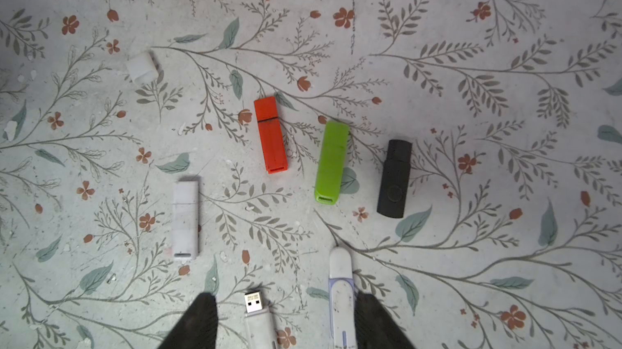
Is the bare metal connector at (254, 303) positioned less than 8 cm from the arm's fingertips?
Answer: no
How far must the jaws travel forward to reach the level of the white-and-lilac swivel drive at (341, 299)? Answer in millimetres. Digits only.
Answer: 71
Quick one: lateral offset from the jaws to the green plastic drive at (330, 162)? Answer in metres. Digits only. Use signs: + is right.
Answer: 0.032
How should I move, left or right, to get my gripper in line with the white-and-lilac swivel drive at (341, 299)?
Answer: right
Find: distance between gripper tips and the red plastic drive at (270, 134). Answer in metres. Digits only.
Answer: 0.136
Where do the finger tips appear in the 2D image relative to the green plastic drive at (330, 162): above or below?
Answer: below
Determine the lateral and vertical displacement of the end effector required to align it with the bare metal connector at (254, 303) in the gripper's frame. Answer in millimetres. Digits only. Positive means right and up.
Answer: -25, -97
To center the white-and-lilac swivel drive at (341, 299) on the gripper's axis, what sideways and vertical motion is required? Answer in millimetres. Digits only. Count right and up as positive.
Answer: 39, -87
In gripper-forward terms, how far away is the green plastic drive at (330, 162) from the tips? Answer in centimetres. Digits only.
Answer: 12.1
